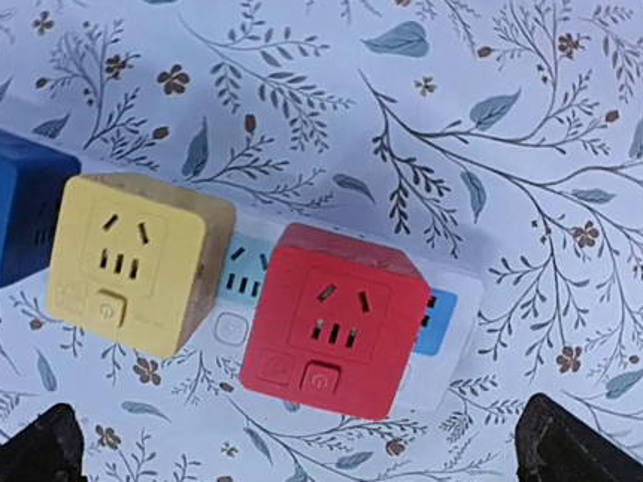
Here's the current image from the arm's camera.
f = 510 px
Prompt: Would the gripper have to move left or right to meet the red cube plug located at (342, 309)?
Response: right

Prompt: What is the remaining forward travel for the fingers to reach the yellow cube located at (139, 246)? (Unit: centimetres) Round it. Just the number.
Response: 9

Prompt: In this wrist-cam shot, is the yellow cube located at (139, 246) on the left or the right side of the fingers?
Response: left

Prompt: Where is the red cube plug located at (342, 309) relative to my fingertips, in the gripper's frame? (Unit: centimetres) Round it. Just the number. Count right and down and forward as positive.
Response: (2, 3, 8)

